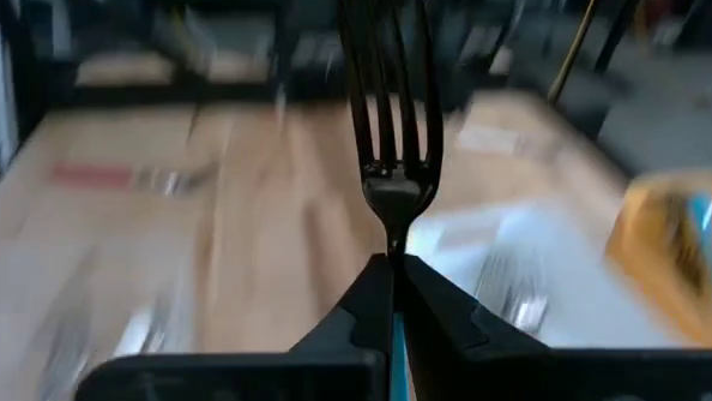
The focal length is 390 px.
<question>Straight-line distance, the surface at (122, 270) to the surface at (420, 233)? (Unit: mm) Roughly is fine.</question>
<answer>From the surface at (122, 270) to the surface at (420, 233) it is 261mm.</answer>
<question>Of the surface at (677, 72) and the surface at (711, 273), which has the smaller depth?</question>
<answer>Of the two, the surface at (677, 72) and the surface at (711, 273), the one nearest the camera is the surface at (711, 273).</answer>
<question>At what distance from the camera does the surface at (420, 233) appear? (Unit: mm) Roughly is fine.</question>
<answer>The surface at (420, 233) is at a depth of 298mm.</answer>
